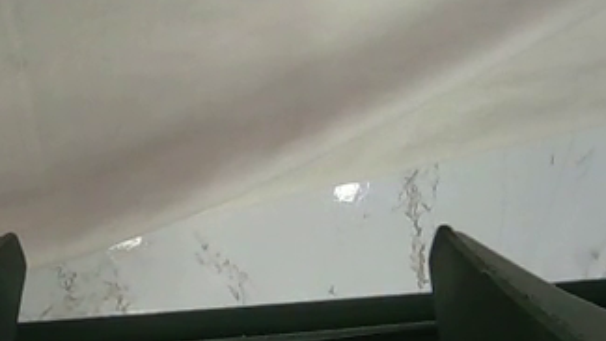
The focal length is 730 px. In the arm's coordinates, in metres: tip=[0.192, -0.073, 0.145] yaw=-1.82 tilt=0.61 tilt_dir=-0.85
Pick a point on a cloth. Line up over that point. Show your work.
Cloth: pixel (77, 135)
Where the gripper would land: (87, 74)
Gap right in the picture: about -0.006 m
Gap up in the picture: about -0.023 m
Picture right, in the arm's axes = (cos(yaw), sin(yaw)) = (cos(-1.82), sin(-1.82)) = (-0.247, -0.969)
Picture up, in the arm's axes = (-sin(yaw), cos(yaw)) = (0.969, -0.247)
Move = gap right * picture right + gap up * picture up = -0.006 * (-0.247, -0.969) + (-0.023) * (0.969, -0.247) = (-0.021, 0.011) m
Target = tip + move = (0.192, -0.073) + (-0.021, 0.011) = (0.171, -0.062) m
Distance to move = sqrt((-0.021)^2 + 0.011^2) = 0.024 m
Already lined up (within 0.02 m)? 0.024 >= 0.02, so no
